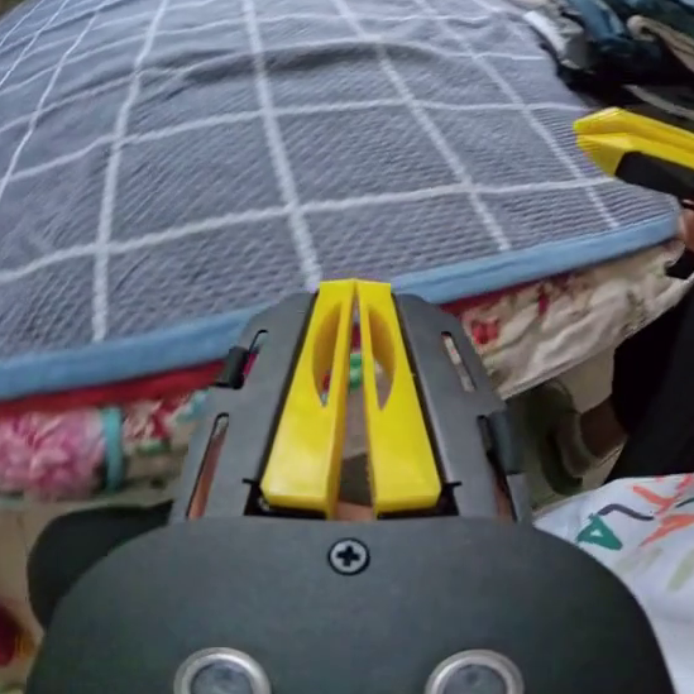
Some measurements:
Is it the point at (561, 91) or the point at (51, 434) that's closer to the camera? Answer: The point at (51, 434).
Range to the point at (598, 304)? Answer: ~29.2 centimetres.
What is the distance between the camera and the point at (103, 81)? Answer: ~32.8 centimetres.
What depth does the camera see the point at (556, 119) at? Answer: ~37.2 centimetres.
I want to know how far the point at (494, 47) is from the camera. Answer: ~42.8 centimetres.
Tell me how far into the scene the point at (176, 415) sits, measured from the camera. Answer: ~23.1 centimetres.
